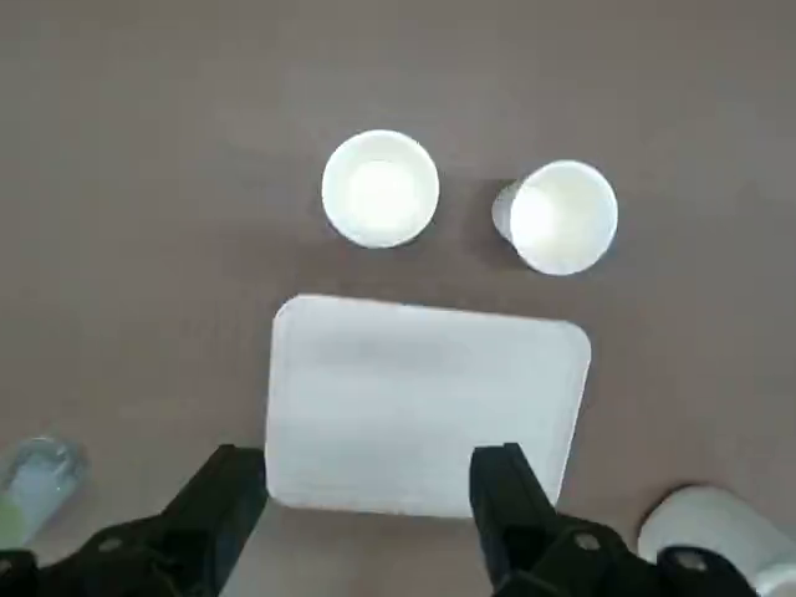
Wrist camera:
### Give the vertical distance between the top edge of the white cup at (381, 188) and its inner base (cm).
10 centimeters.

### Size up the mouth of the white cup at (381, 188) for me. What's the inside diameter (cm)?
7 centimeters.

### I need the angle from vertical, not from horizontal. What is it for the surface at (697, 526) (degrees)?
4°.

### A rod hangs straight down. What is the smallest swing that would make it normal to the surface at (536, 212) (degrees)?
3°.

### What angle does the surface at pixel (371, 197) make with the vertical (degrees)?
89°.

